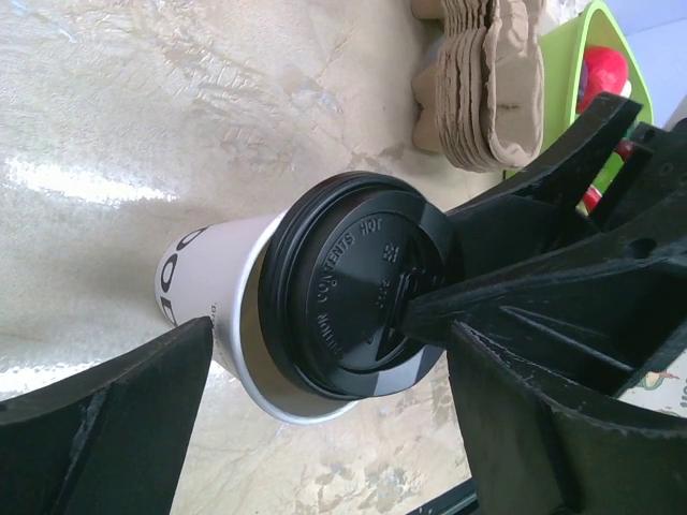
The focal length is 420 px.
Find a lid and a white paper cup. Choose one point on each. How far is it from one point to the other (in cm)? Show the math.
Lid: pixel (361, 246), depth ~ 14.3 cm
White paper cup: pixel (208, 273), depth ~ 15.8 cm
Gap across the image ~ 5.8 cm
Depth gap = 15.8 - 14.3 = 1.5 cm
Straight-line distance = sqrt(gap across the image**2 + depth gap**2) = sqrt(5.8**2 + 1.5**2) = 6.0 cm
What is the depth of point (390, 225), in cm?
15.0
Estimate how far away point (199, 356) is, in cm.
13.4
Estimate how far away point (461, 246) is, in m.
0.19
